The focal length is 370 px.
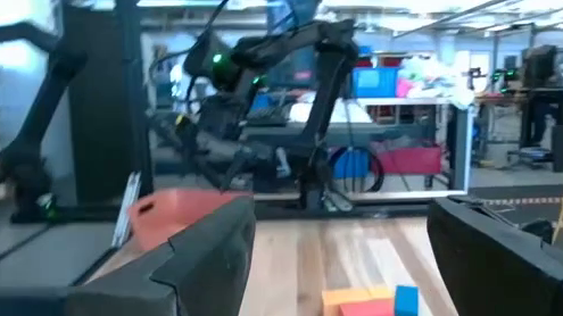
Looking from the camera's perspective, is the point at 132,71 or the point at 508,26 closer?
the point at 132,71

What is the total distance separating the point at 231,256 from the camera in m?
0.085

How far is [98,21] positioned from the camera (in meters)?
2.458

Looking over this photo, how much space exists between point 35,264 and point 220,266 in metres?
0.727

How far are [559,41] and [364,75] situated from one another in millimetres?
3648

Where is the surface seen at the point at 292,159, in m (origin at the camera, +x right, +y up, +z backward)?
(0.026, -0.003, -0.795)

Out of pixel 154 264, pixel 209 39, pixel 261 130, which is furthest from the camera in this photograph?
pixel 261 130

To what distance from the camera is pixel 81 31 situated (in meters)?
2.432

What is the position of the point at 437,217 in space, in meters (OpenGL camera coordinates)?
(0.043, -0.016, -0.098)

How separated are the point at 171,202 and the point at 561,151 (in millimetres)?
5619

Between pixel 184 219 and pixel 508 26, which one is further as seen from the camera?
pixel 508 26

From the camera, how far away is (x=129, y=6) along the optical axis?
0.754m

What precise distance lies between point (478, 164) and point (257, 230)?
535.2 cm

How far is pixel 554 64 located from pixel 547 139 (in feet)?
3.397

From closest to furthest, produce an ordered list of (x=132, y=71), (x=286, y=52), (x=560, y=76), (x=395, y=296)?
1. (x=395, y=296)
2. (x=286, y=52)
3. (x=132, y=71)
4. (x=560, y=76)

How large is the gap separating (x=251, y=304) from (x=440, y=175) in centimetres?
312.5

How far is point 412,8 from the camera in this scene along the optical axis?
14.966ft

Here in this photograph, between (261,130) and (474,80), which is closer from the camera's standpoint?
(261,130)

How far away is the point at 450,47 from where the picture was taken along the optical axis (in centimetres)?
474.4

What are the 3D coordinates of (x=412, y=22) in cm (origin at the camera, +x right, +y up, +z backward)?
(169.0, 175.5, -459.0)

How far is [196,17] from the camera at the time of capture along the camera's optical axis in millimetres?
4287

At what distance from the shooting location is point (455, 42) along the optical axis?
186.34 inches

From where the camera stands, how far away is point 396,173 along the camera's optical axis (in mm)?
3184
